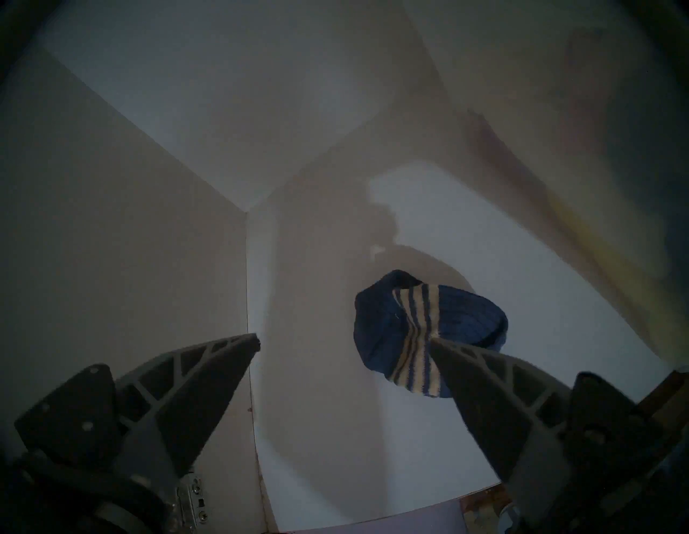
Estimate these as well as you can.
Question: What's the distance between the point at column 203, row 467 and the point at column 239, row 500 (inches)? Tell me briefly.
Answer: Looks like 2.2 in.

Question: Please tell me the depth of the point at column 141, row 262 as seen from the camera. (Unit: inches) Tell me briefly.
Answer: Roughly 11.1 in.

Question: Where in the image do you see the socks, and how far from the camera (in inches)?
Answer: column 428, row 317, 7.3 in

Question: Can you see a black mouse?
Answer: no

